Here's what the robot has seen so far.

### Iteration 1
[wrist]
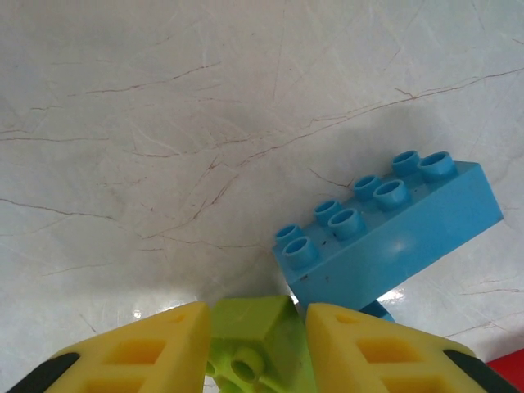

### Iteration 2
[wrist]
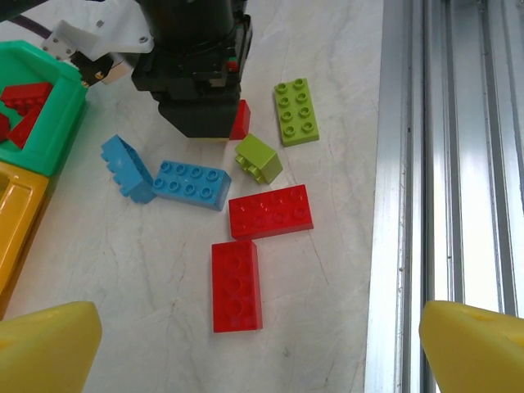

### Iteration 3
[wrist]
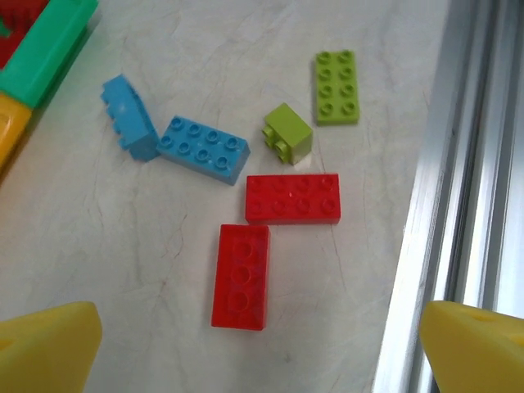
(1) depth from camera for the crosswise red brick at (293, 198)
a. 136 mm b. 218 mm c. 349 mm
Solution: b
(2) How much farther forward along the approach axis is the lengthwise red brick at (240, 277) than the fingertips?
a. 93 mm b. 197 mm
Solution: a
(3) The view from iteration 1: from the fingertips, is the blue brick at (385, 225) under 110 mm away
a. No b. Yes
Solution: b
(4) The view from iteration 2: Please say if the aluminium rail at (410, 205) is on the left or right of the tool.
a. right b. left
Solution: a
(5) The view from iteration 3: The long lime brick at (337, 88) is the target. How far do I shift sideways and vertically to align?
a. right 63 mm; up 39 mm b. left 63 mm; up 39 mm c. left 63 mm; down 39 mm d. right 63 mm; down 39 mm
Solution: a
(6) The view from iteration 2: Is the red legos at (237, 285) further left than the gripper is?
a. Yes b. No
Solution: a
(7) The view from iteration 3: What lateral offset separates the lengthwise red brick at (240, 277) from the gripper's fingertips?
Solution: left 11 mm
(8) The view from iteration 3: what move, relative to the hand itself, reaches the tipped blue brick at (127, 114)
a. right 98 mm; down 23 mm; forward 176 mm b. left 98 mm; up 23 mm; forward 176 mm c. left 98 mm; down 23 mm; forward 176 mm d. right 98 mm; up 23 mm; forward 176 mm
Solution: b
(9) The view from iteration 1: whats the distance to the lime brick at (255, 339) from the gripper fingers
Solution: 7 mm
